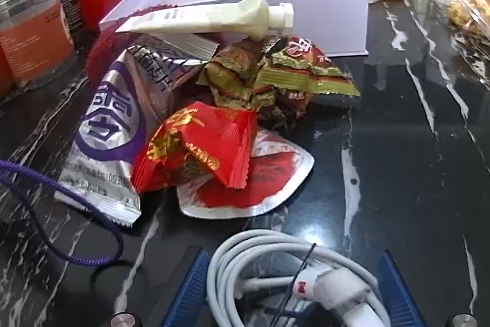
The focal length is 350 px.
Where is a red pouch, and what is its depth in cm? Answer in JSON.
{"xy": [203, 139], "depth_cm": 14.6}
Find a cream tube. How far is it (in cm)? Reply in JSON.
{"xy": [253, 18], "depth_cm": 17.8}
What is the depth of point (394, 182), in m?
0.172
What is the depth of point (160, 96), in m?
0.184
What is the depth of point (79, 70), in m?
0.300
